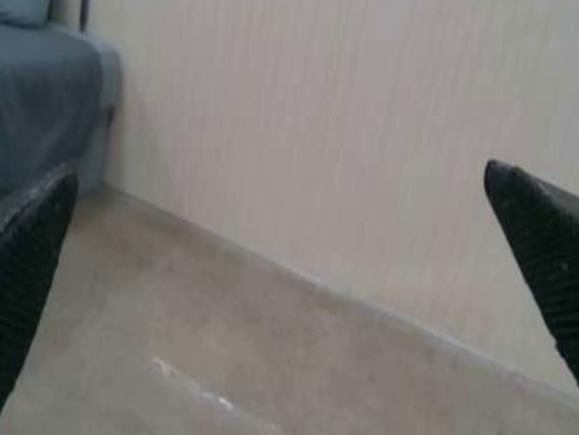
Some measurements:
The vector from the surface at (255, 266) to the surface at (298, 281) has a length of 4.1in.
Judging by eye, the surface at (298, 281) is 44.3in from the camera.
The z-distance from the camera to the surface at (310, 270) is 45.2in.
